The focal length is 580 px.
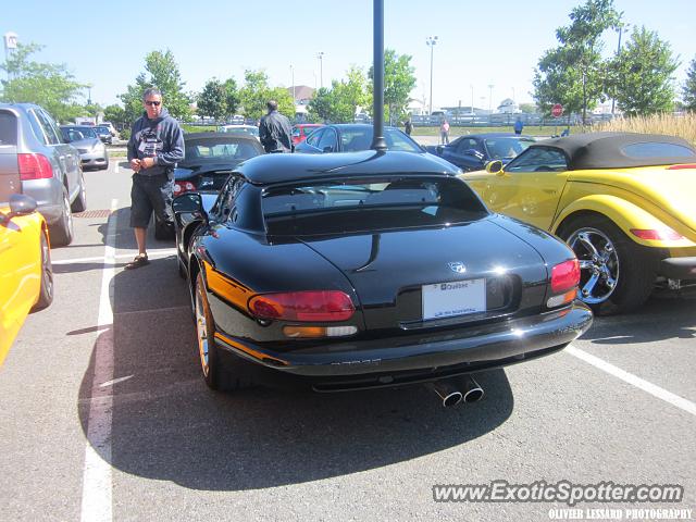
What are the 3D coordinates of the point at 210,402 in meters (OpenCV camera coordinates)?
(-0.78, 0.81, 3.30)

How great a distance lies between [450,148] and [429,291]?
10.3 meters

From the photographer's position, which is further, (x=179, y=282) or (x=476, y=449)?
(x=179, y=282)

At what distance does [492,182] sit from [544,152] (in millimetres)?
721

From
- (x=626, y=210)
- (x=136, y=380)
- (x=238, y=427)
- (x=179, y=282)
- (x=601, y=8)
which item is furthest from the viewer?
(x=601, y=8)

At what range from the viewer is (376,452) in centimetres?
278

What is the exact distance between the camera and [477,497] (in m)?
2.44

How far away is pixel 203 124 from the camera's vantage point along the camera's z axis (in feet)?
187

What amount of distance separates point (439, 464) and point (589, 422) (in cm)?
92

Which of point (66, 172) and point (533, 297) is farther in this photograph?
point (66, 172)

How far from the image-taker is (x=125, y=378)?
365 cm

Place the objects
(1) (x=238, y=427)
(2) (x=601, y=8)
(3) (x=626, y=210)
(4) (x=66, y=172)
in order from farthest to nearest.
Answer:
(2) (x=601, y=8) → (4) (x=66, y=172) → (3) (x=626, y=210) → (1) (x=238, y=427)

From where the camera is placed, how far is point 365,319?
2.56 meters

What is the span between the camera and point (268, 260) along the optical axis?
2744 mm

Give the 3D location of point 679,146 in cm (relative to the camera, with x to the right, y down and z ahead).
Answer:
(320, -111, 560)

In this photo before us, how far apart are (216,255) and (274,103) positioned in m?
7.82

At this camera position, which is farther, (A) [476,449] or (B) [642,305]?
(B) [642,305]

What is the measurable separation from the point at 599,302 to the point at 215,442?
3268mm

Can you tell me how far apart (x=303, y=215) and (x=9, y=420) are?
1.94 m

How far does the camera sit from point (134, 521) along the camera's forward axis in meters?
2.32

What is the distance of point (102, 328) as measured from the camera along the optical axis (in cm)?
461

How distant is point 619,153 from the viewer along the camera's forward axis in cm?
525

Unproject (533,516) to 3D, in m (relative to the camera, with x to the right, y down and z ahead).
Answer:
(0.75, 1.03, 2.33)
